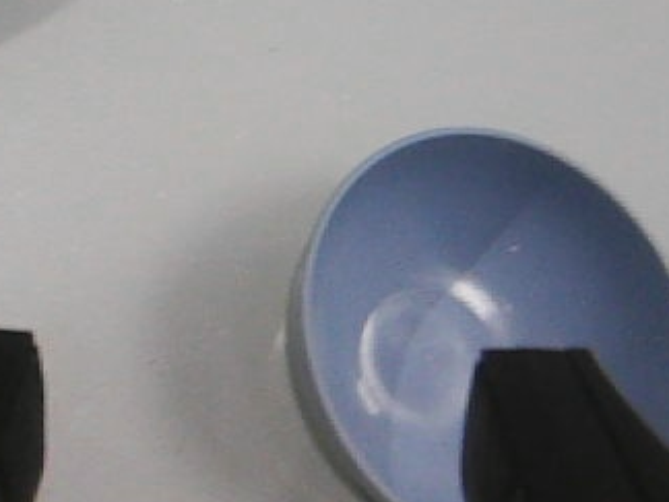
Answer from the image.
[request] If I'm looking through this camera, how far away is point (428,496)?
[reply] 33.6 cm
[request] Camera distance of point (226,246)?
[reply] 38.6 cm
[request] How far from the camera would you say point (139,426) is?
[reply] 36.3 cm
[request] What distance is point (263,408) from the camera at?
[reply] 37.0 cm
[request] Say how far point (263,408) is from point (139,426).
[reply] 4.5 cm
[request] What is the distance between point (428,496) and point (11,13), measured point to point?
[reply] 24.9 cm
